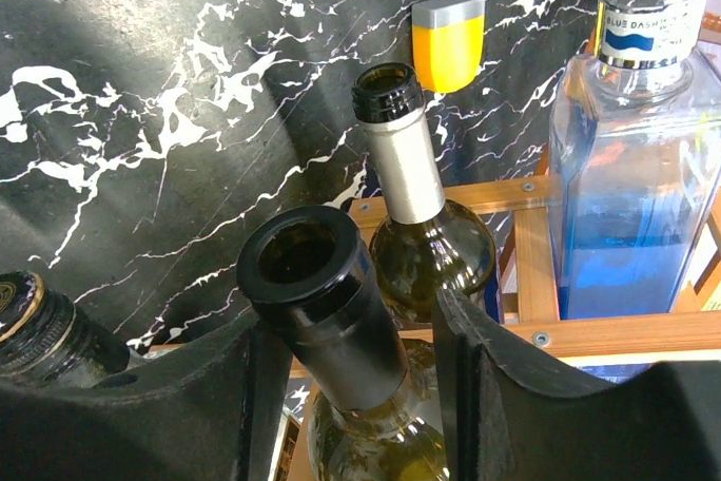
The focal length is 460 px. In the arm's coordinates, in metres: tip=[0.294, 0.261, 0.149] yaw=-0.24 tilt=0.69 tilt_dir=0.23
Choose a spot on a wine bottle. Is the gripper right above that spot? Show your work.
Wine bottle: pixel (306, 262)
Going straight down, the gripper lands at: (218, 164)
Error right in the picture ≈ -0.027 m (measured in the arm's xy plane; from this camera angle, the point appears right of the landing spot)
Error up in the picture ≈ 0.034 m (measured in the arm's xy plane; from this camera angle, the point appears below the landing spot)
Picture right, in the arm's axes = (cos(yaw), sin(yaw)) = (cos(-0.24), sin(-0.24)) = (0.971, -0.238)
Picture up, in the arm's axes = (-sin(yaw), cos(yaw)) = (0.238, 0.971)
Move = error right × picture right + error up × picture up = -0.027 × (0.971, -0.238) + 0.034 × (0.238, 0.971) = (-0.018, 0.039) m
New position = tip + move = (0.294, 0.261) + (-0.018, 0.039) = (0.276, 0.300) m
Length of the move = √((-0.018)² + 0.039²) = 0.043 m
Lined up (within 0.02 m)? 0.043 ≥ 0.02, so no
